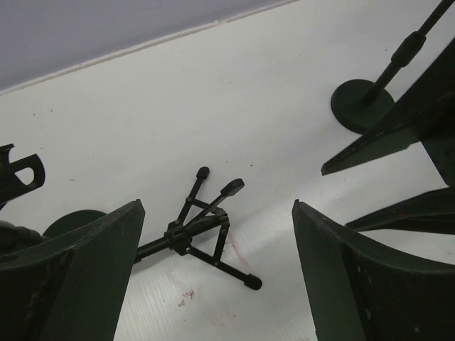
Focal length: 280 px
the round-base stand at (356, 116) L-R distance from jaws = Right: 0.218 m
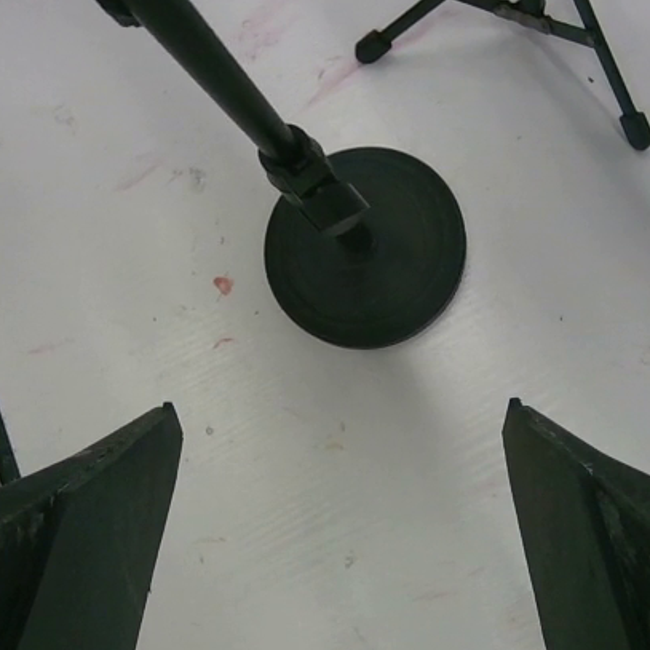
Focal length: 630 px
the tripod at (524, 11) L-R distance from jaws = Right: 0.099 m
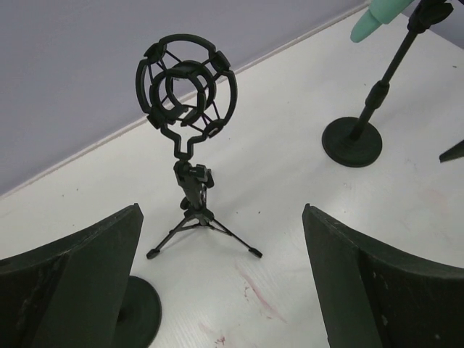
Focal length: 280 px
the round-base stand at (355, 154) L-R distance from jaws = Right: 0.230 m
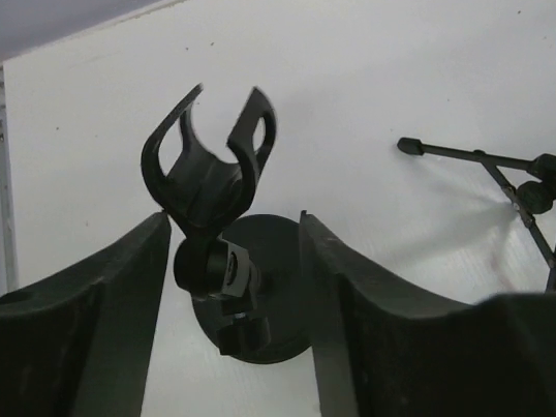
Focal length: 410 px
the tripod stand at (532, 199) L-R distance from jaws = Right: 0.186 m
